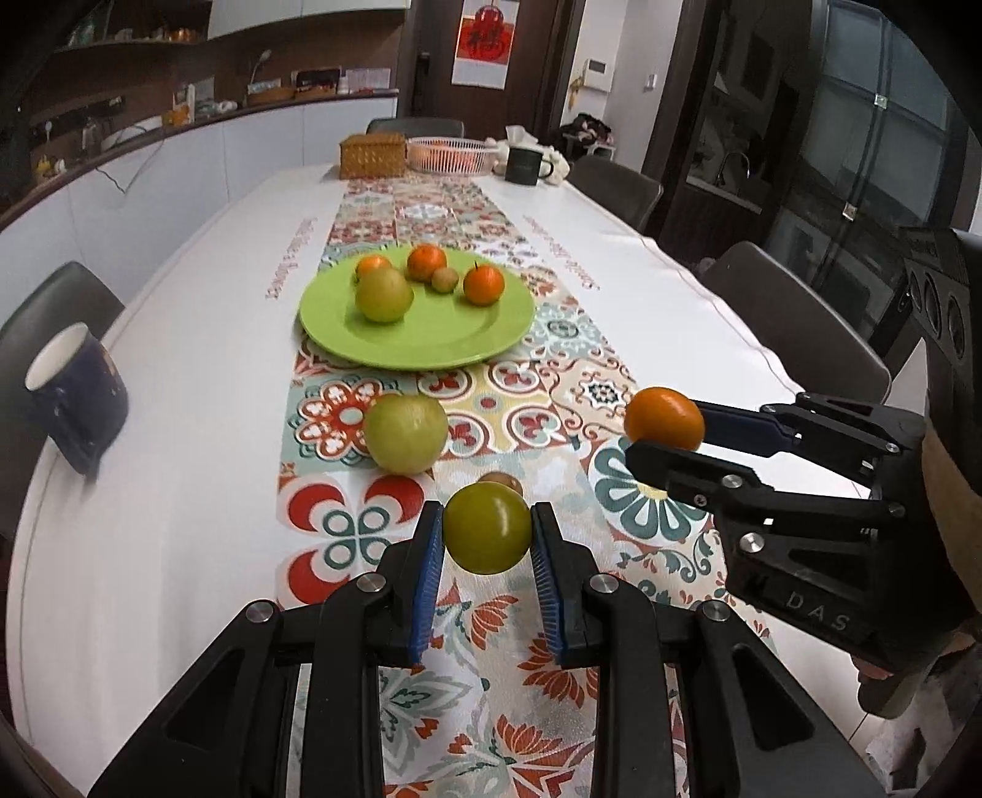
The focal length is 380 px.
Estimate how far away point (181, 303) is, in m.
0.324
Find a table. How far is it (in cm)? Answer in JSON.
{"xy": [185, 381], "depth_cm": 24.8}
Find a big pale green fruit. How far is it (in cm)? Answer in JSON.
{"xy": [407, 433], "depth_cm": 19.8}
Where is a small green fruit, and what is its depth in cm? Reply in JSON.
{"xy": [487, 528], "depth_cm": 10.9}
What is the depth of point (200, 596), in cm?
14.7
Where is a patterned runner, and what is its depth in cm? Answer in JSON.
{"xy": [430, 215], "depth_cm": 55.0}
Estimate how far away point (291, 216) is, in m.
0.519
